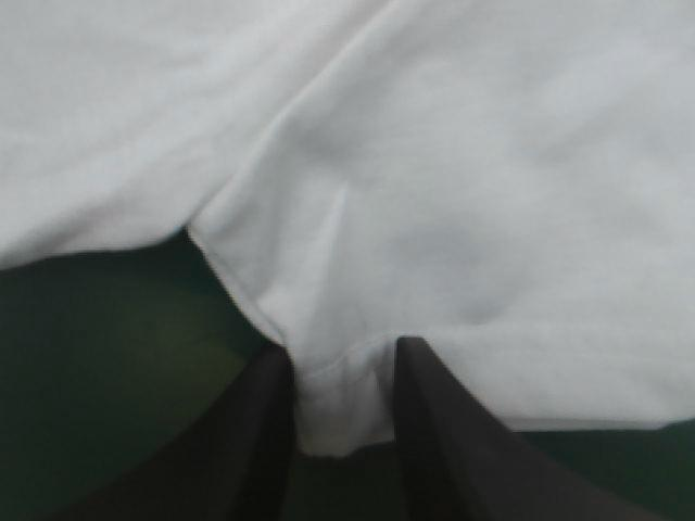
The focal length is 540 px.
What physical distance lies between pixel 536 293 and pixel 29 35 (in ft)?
0.35

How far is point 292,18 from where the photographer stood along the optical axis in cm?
9.4

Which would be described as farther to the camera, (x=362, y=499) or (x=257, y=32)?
(x=362, y=499)

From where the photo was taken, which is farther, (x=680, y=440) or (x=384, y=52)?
(x=680, y=440)

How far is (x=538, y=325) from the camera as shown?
0.376 feet

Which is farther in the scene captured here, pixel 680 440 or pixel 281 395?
pixel 680 440

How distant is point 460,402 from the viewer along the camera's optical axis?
8.8 cm

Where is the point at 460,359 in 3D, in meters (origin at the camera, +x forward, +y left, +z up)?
(0.116, -0.025, -0.027)

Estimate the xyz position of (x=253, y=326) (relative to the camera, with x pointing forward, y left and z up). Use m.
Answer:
(0.111, 0.019, -0.019)

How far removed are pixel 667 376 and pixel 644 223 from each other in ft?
0.11

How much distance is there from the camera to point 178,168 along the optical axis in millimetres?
99

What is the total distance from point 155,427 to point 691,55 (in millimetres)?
131

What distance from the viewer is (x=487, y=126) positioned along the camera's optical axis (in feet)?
0.34

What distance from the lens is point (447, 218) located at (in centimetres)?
10.6

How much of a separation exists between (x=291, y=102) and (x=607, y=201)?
0.07m

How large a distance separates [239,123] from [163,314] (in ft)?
0.14

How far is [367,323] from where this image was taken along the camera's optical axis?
11.2 cm

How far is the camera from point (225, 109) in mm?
98

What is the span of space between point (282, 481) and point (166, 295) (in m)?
0.04

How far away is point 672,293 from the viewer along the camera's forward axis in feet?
0.37

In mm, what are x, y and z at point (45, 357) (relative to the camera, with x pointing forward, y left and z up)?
(110, 61, -25)
